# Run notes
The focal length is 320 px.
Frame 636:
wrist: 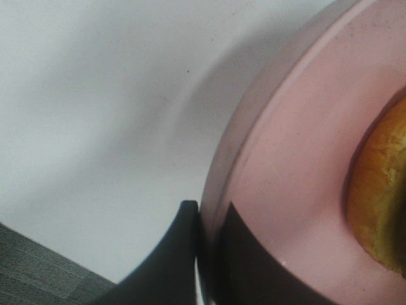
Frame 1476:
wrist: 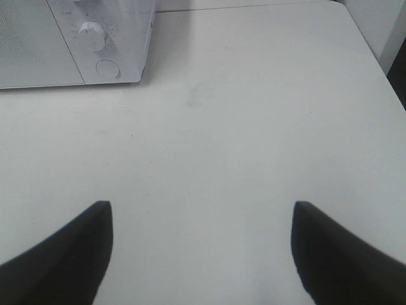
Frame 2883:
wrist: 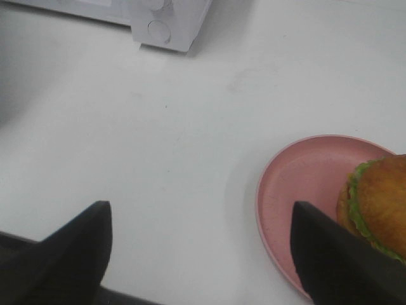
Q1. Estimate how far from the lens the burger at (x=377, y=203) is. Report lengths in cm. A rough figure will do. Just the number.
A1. 27

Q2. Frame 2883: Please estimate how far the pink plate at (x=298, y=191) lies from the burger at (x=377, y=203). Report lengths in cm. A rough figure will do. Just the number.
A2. 11

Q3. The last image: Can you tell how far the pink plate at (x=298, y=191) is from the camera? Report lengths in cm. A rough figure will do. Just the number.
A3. 37

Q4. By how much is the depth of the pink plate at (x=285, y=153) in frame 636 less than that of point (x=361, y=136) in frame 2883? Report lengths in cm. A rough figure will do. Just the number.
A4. 31

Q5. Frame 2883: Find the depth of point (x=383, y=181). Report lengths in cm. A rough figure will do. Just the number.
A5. 27

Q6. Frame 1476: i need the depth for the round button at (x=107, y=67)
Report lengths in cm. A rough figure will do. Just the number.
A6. 50

